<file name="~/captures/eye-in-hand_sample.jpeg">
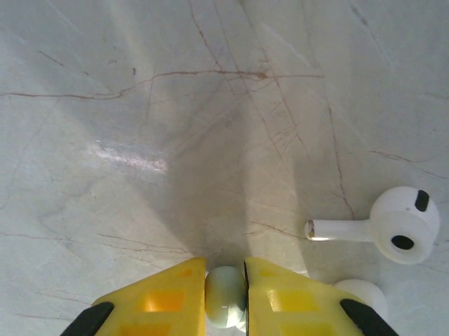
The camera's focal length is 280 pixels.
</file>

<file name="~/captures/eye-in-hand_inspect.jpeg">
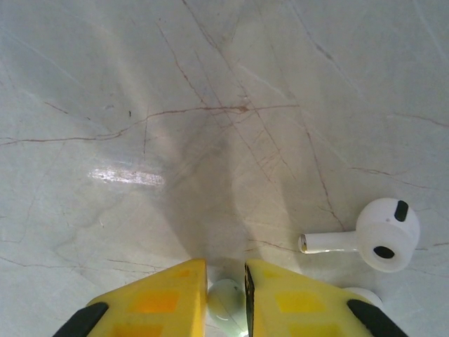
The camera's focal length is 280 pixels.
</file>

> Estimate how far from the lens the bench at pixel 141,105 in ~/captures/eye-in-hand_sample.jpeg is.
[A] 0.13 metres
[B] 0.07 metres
B
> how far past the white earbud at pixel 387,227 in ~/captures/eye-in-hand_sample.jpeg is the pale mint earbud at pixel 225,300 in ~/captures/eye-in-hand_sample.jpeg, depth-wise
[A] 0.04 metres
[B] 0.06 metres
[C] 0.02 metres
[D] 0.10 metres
C
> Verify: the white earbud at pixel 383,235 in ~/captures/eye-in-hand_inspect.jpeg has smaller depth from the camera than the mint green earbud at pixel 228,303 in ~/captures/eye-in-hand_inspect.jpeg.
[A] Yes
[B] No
A
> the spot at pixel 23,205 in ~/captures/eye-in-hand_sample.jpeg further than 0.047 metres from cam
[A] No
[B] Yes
B
